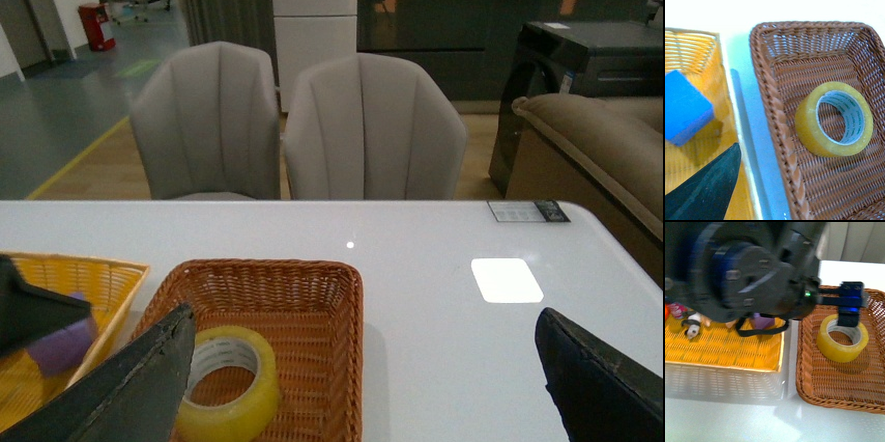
the brown basket located at [773, 105] side relative to gripper (left/right): left
the tape located at [834, 119] left-right offset from the fingertips (cm): right: 6
remaining stroke from the gripper tips to the brown basket located at [773, 105] (cm): 13
the tape located at [834, 119] camera range (cm): 32
